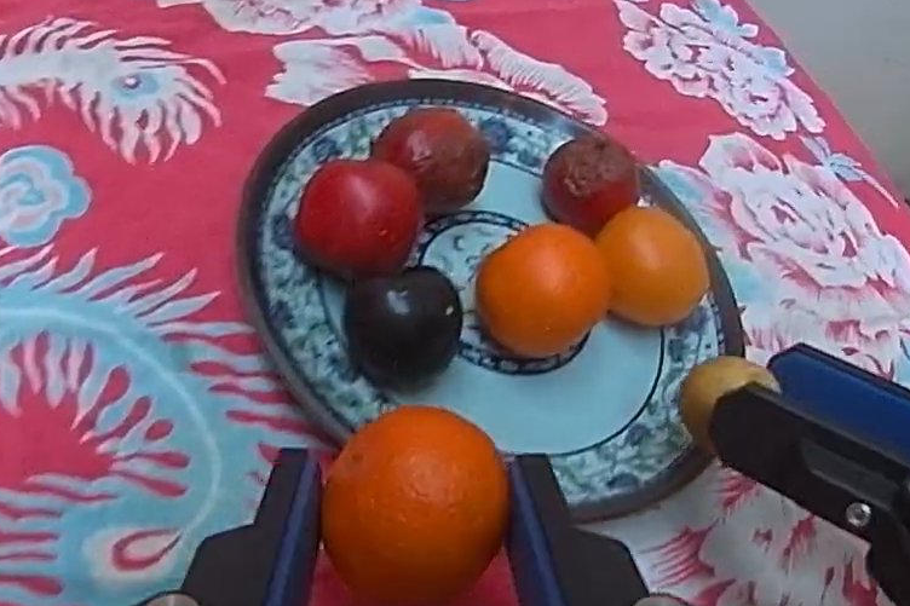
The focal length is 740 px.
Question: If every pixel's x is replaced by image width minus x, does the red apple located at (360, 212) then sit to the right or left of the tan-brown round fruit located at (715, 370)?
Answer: right

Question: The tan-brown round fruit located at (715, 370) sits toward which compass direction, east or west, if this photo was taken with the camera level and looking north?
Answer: east

